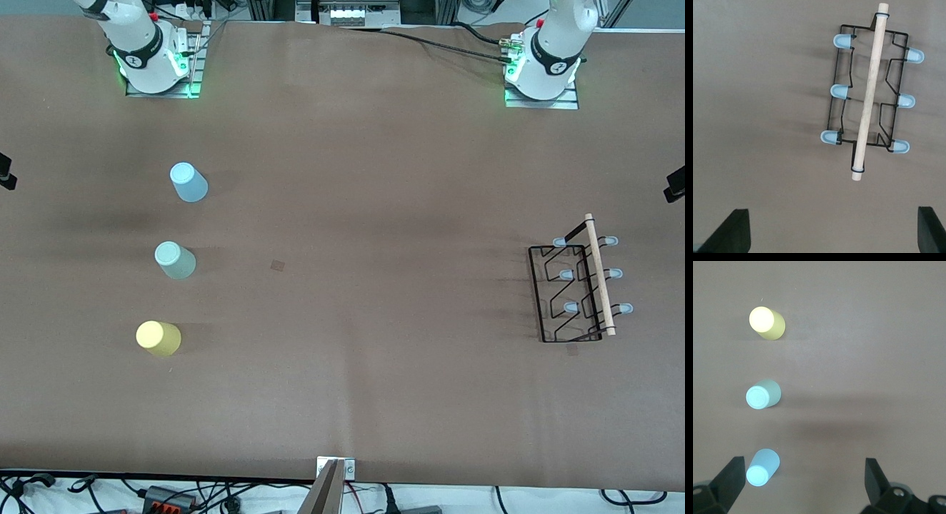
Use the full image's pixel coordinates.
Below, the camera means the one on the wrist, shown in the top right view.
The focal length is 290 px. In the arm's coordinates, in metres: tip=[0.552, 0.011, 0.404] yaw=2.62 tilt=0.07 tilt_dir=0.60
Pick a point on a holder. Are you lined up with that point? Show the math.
Holder: at (869, 92)
Where the gripper would land: (854, 105)
Error right in the picture ~ 0.028 m
Error up in the picture ~ 0.042 m
Picture right, in the arm's axes = (cos(yaw), sin(yaw)) = (cos(2.62), sin(2.62)) = (-0.867, 0.498)
Picture up, in the arm's axes = (-sin(yaw), cos(yaw)) = (-0.498, -0.867)
Move = error right * picture right + error up * picture up = 0.028 * (-0.867, 0.498) + 0.042 * (-0.498, -0.867) = (-0.045, -0.022) m
Target = tip + move = (0.552, 0.011) + (-0.045, -0.022) = (0.507, -0.011) m
Distance to move = sqrt((-0.045)**2 + (-0.022)**2) = 0.050 m
Lined up (within 0.02 m)? 0.050 >= 0.02, so no
